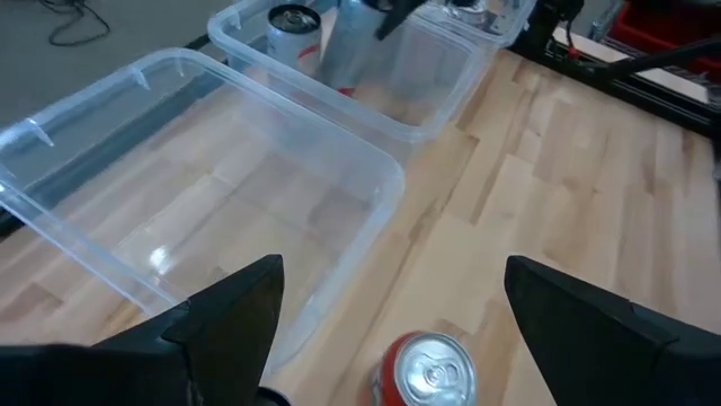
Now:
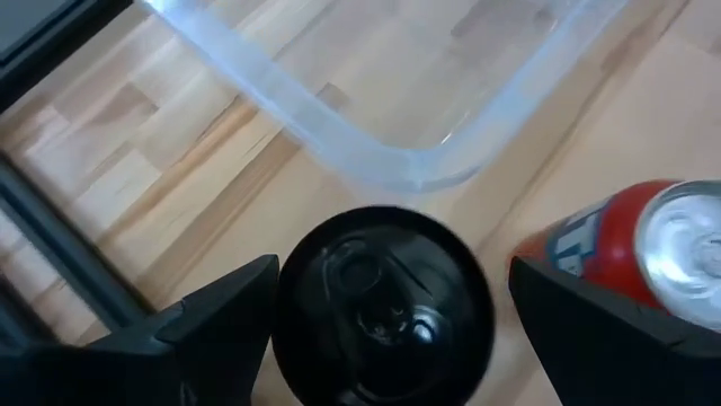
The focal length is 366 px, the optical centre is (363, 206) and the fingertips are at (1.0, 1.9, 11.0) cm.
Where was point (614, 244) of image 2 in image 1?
[387, 377]
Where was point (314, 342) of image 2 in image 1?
out of view
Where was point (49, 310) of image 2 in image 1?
out of view
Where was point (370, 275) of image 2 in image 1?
out of view
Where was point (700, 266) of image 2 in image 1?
[428, 383]
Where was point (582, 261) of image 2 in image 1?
[379, 388]
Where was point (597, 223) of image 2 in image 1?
[381, 365]
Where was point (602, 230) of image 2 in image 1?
[383, 368]
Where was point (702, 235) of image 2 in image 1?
[429, 364]
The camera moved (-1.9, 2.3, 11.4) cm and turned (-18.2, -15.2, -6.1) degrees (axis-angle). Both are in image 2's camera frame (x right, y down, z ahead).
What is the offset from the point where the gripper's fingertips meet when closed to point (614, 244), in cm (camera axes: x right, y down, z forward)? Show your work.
Same point in image 1: (387, 377)
Lens distortion: small
Corrected for the turn = (387, 377) rotated by (18.2, 15.2, 6.1) degrees = (470, 261)
Shift in x = 470 - 614 = -144 px
Pixels from centre = 470 - 363 = 107 px
Depth = (focal length · move right - pixels from centre · move ahead) / shift = (366 · (-1.9) - 107 · 11.4) / (-144) = (-695.4 - 1219.8) / (-144) = -1915.2 / (-144) = 13.3 cm
Right of the camera = (x - centre x) · depth / focal length = (614 - 363) · 13.3 / 366 = 9.1 cm
Down from the camera = (y - centre y) · depth / focal length = (244 - 206) · 13.3 / 366 = 1.4 cm
From the fingertips = (right, down, depth) - fingertips = (9.1, 1.4, 13.3) - (1.0, 1.9, 11.0) = (8.1, -0.5, 2.3) cm
Would the fingertips close on that exact spot? no
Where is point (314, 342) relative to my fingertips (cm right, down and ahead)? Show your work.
Same point in image 1: out of view, so can't triangulate
Estimated depth ≈ 9.0 cm
Right of the camera = (x - centre x) · depth / focal length = (314 - 363) · 9.0 / 366 = -1.2 cm
Down from the camera = (y - centre y) · depth / focal length = (342 - 206) · 9.0 / 366 = 3.3 cm
From the fingertips = (right, down, depth) - fingertips = (-1.2, 3.3, 9.0) - (1.0, 1.9, 11.0) = (-2.2, 1.4, -2.0) cm
Would the fingertips close on that exact spot? maybe
